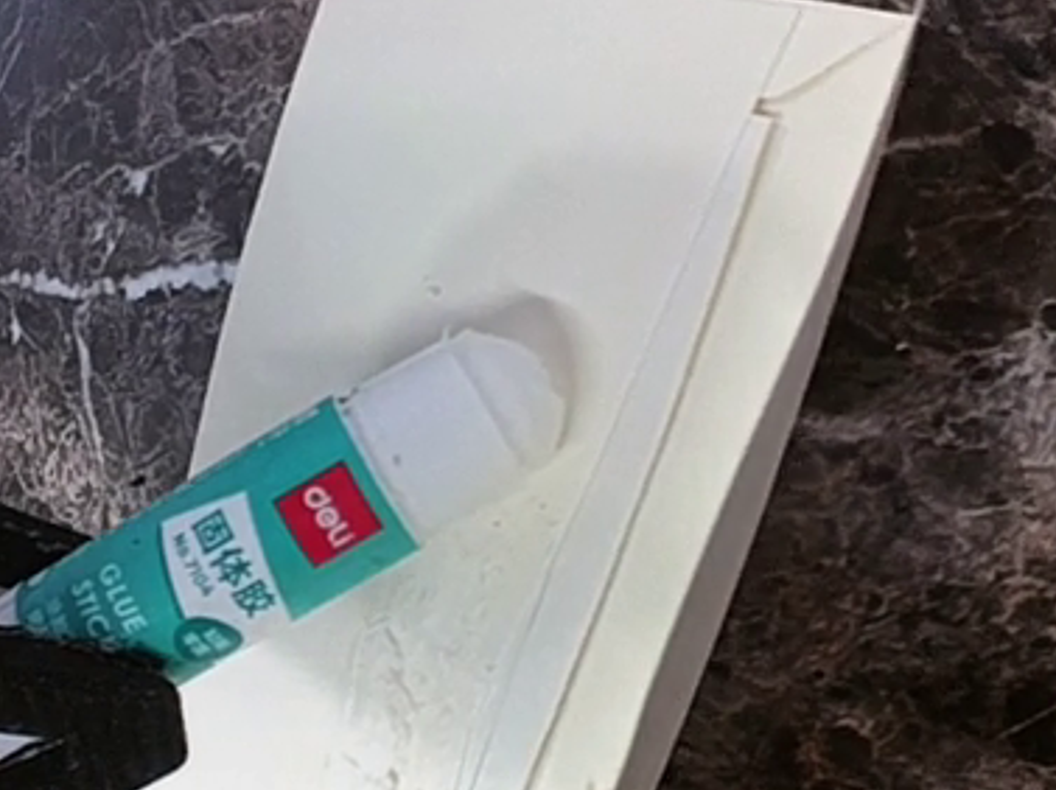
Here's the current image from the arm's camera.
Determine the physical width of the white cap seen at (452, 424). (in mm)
26 mm, roughly.

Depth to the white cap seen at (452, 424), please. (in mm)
The depth is 117 mm.

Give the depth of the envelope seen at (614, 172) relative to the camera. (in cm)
12.8 cm from the camera.

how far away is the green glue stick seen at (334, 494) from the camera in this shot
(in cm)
The depth is 11.3 cm.

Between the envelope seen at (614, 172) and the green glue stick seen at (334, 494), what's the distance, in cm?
The distance is about 5.6 cm.

